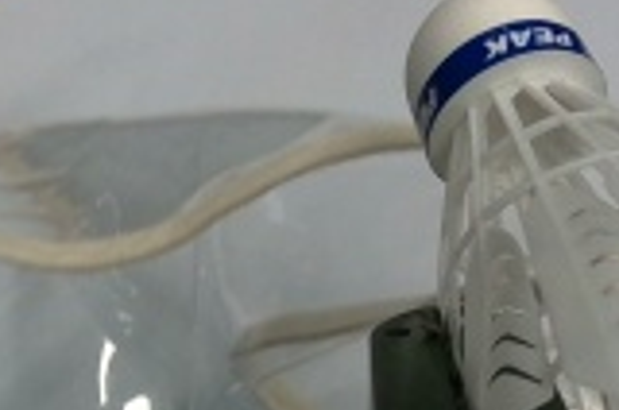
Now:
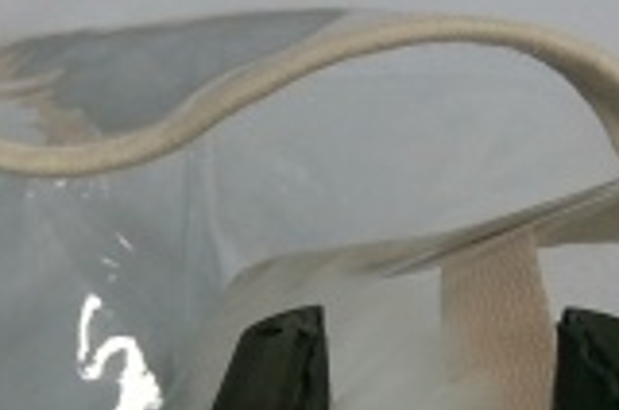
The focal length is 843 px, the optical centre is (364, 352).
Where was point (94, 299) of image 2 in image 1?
[111, 348]
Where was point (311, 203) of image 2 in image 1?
[310, 257]
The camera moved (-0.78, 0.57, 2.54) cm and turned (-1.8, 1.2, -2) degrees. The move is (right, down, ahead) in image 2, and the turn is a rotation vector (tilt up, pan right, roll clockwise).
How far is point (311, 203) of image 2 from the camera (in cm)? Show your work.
Same point in image 1: (310, 257)
Lens distortion: small
Without the rotation = (310, 257) rotated by (1.8, -1.2, 2) degrees = (296, 228)
Parallax in y = 228 − 203 = 25 px
Pixels from centre = 228 − 352 = -124 px
Depth = (focal length × move down − pixels from centre × move ahead) ÷ parallax = (843 × 0.57 − (-124) × 2.54) ÷ 25 = (480.51 − (-314.96)) ÷ 25 = 795.47 ÷ 25 = 31.8 cm
